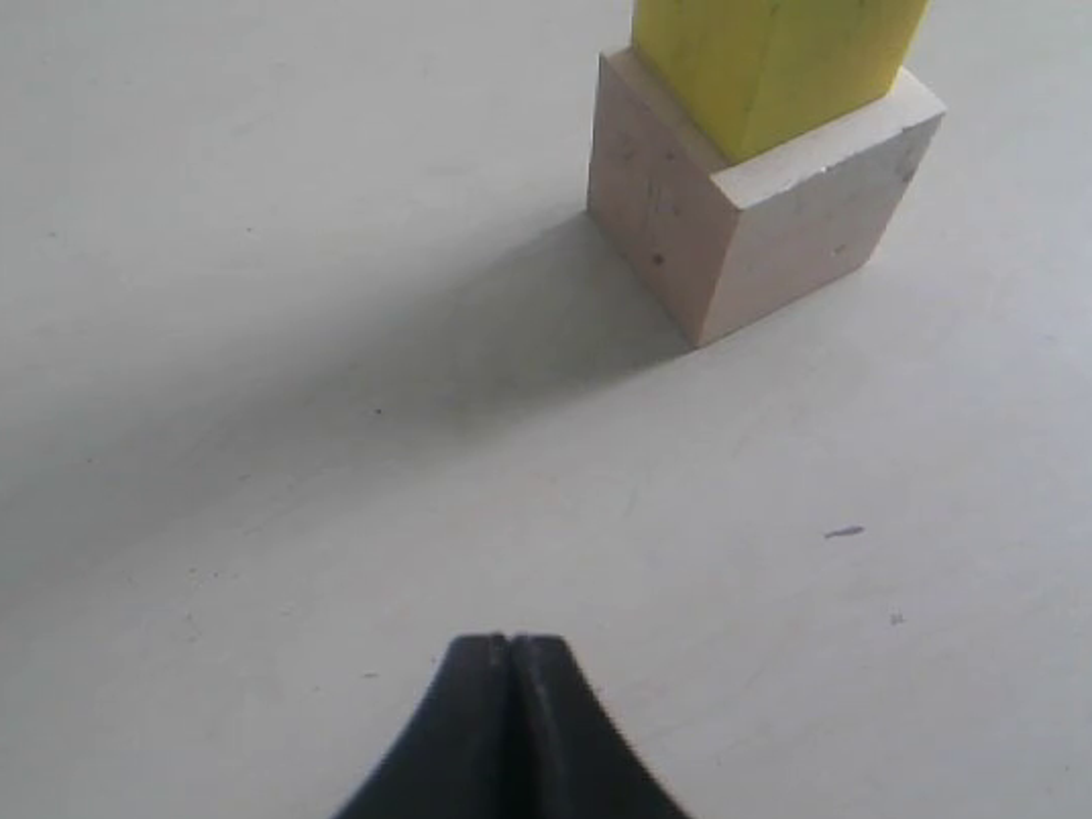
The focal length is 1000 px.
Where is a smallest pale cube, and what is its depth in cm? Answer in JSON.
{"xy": [730, 243], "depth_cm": 31.5}
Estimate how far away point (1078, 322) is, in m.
0.373
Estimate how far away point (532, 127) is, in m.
0.419
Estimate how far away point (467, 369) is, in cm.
36.7
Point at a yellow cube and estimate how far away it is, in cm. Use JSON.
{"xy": [762, 72], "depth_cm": 27.9}
